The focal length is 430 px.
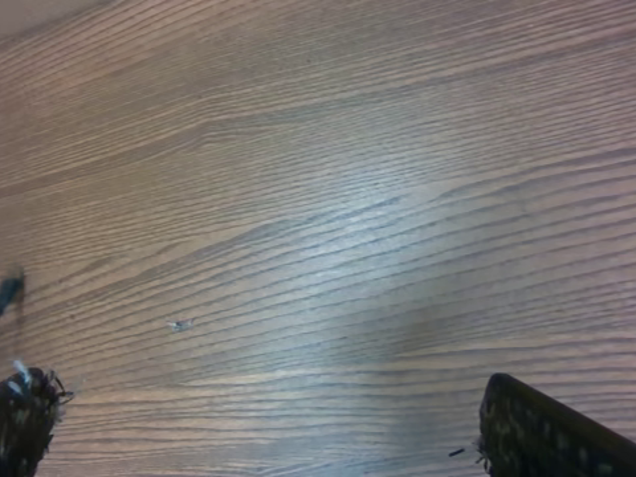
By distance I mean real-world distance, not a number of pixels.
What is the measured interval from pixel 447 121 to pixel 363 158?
7.0cm

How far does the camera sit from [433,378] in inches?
13.04

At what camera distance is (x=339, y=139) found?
359 millimetres

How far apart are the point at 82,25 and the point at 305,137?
264mm

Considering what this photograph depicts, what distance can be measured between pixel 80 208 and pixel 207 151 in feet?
0.451

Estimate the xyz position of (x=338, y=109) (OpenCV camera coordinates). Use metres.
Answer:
(0.016, -0.108, 0.362)

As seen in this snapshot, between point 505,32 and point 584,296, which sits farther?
point 505,32

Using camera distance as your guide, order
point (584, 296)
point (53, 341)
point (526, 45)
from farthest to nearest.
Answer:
point (53, 341)
point (526, 45)
point (584, 296)

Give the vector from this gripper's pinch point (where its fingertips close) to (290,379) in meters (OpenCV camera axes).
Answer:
(-0.013, 0.079, 0.251)

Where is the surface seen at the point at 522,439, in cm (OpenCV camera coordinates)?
(3.8, 3.8, 8.5)

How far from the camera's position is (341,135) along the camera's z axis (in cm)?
35.9

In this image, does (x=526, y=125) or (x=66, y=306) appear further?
(x=66, y=306)

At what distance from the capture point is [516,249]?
333 mm

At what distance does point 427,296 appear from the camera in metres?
0.338

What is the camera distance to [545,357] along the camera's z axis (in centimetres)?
32.3

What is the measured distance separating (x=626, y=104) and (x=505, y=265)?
145mm

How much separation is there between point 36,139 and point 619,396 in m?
0.537

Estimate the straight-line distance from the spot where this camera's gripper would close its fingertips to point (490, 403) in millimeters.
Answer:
47

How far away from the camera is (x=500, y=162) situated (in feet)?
1.116

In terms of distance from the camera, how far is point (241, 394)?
350 mm

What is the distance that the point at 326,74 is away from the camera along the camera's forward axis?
1.203 ft

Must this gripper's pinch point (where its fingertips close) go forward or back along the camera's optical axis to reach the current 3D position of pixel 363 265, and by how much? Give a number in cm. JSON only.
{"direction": "forward", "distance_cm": 25.2}

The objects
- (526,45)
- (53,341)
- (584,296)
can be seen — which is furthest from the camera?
(53,341)

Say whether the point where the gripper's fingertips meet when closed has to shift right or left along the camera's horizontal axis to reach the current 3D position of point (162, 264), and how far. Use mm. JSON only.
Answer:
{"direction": "left", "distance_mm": 129}

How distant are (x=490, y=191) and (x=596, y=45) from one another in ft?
0.434

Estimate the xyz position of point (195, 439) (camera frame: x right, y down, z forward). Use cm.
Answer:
(-10.3, 16.8, 35.1)

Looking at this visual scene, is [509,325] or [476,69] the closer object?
[509,325]
